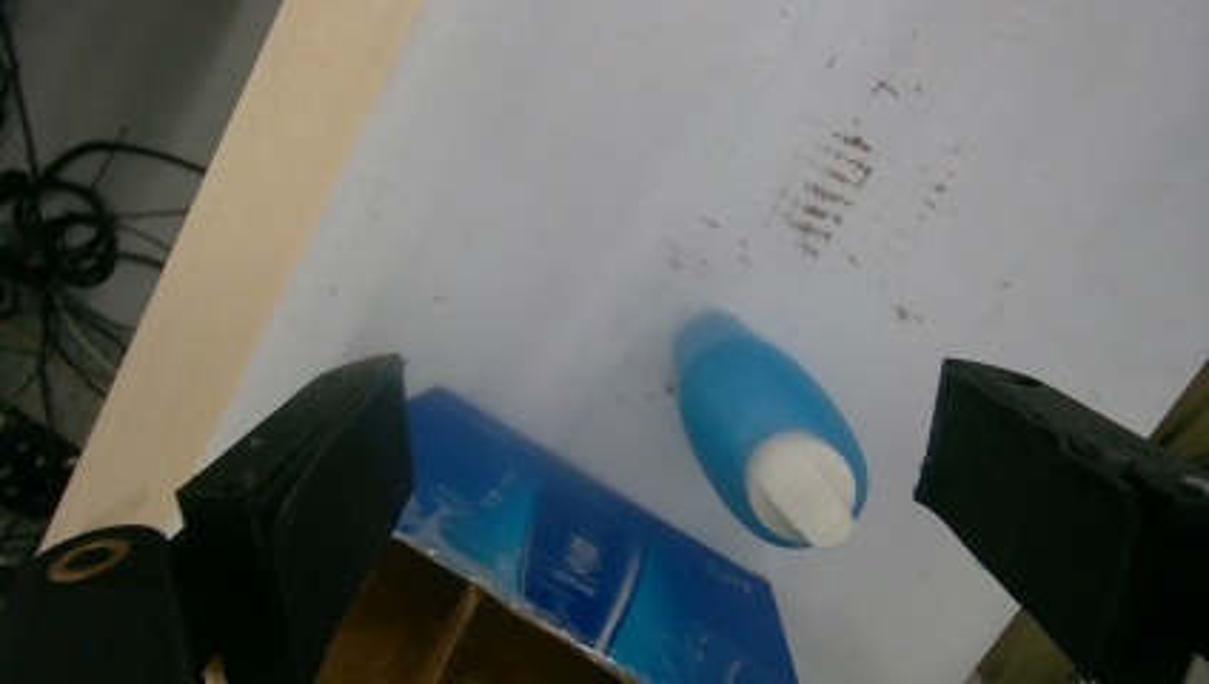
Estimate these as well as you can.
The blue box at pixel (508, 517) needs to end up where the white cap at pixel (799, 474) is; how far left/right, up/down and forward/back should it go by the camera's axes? Right: 10.4 centimetres, then up: 4.0 centimetres, then back: 9.6 centimetres.
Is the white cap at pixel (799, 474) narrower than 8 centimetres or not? Yes.
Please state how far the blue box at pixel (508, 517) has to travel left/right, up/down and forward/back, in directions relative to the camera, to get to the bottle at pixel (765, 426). Right: 9.9 centimetres, then up: 5.2 centimetres, then back: 7.4 centimetres.
